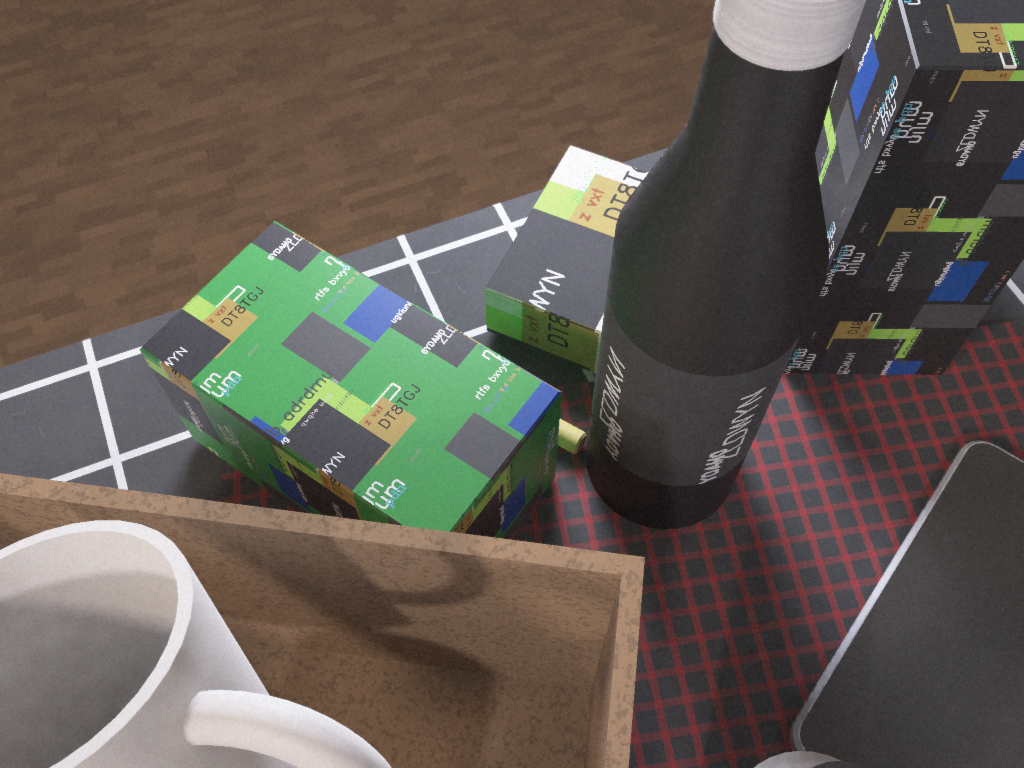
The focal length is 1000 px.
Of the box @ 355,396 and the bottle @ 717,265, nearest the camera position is the bottle.
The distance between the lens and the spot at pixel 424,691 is 35.3 cm.
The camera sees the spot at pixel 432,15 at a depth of 190.0 cm.
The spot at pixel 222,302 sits 35.7 cm from the camera.
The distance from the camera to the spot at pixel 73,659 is 23.8 cm.
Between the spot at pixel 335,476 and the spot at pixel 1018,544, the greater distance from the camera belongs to the spot at pixel 1018,544.
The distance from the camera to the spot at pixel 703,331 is 26.9 cm.
